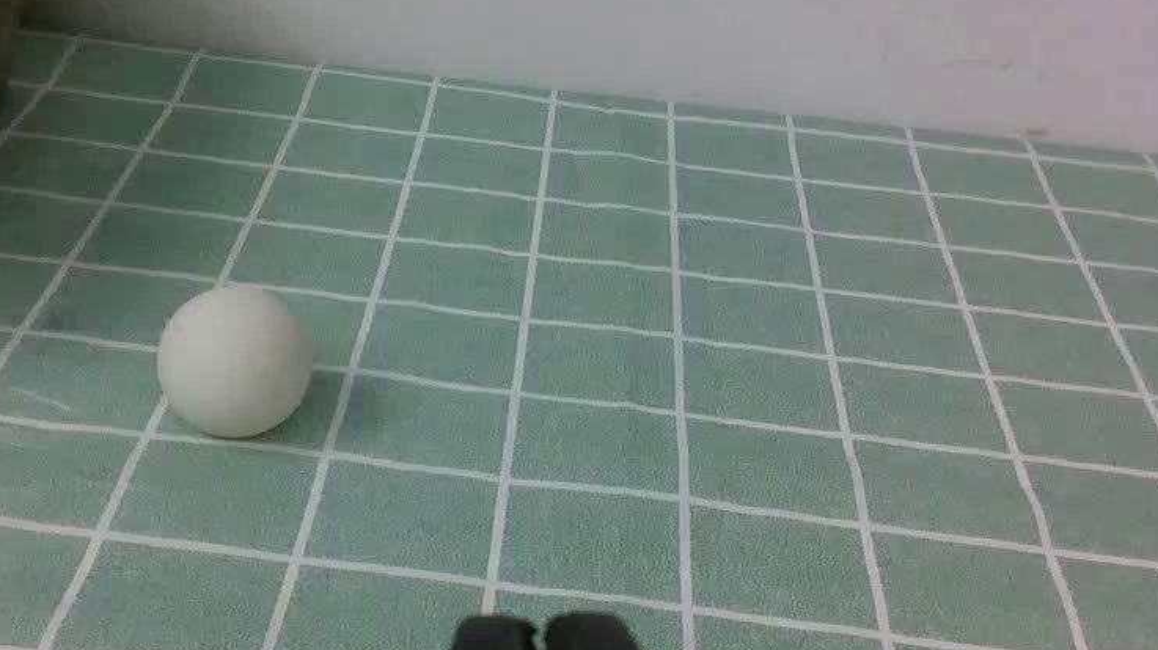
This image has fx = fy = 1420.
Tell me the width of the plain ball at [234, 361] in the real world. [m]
about 0.041 m
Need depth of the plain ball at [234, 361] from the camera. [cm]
about 36.3 cm
